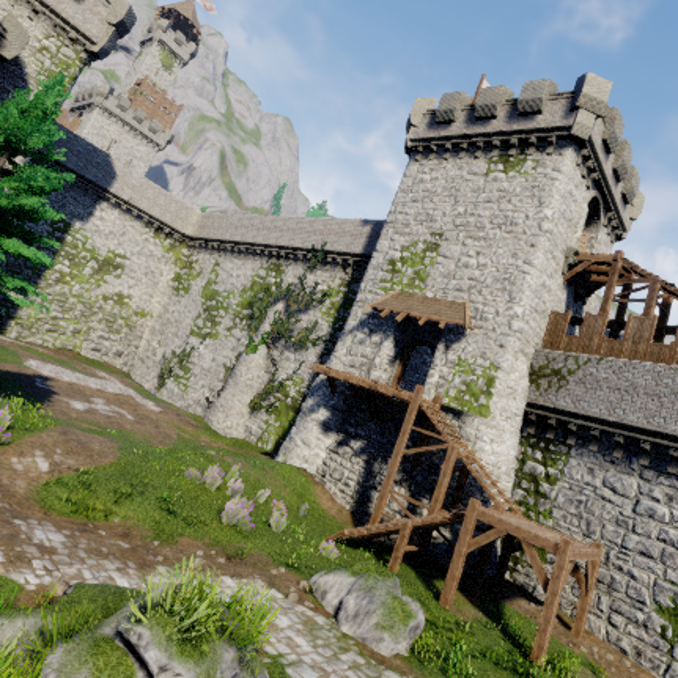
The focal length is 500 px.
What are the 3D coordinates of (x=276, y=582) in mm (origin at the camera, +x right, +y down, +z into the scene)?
(-1574, 6374, 14131)

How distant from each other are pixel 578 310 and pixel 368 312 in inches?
454

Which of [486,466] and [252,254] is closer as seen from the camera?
[486,466]

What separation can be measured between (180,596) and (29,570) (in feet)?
13.4

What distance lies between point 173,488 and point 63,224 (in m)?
31.3

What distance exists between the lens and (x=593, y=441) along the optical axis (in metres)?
19.7

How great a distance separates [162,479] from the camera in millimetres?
17528

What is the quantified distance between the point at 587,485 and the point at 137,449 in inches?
672

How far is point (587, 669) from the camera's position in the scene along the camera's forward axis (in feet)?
48.8

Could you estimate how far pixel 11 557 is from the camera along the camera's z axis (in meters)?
10.5

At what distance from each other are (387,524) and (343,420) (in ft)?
28.0

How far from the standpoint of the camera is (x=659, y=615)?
1622cm

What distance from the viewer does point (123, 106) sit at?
73.3 meters

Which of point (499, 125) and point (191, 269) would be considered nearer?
point (499, 125)

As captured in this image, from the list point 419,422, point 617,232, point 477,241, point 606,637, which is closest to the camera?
point 606,637

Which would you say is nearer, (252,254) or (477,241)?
(477,241)

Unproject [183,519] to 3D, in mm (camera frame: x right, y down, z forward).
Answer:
(-4481, 5235, 15846)

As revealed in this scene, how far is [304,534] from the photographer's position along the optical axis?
19.3m

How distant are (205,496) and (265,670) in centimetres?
902

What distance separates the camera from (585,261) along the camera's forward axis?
23662mm

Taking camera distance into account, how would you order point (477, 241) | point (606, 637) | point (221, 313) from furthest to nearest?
point (221, 313) → point (477, 241) → point (606, 637)

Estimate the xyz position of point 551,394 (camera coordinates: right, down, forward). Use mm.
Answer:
(9380, 2359, 21543)

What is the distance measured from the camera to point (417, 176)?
28.2 meters
